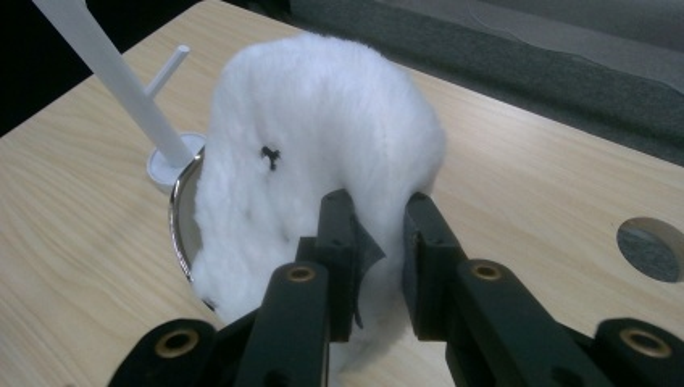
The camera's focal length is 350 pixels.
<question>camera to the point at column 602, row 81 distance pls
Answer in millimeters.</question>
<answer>Approximately 1214 mm.</answer>
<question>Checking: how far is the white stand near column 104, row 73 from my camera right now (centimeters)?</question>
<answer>21.8 cm or so.</answer>
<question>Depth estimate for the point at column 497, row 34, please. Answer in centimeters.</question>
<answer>The camera is 138.3 cm from the point at column 497, row 34.</answer>
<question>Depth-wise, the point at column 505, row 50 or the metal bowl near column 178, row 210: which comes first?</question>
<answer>Pretty sure it's the metal bowl near column 178, row 210.</answer>
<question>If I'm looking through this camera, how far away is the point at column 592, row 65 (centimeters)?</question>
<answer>About 125.6 cm from the camera.</answer>
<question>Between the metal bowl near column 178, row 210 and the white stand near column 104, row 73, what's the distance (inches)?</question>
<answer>They're about 4.2 in apart.</answer>
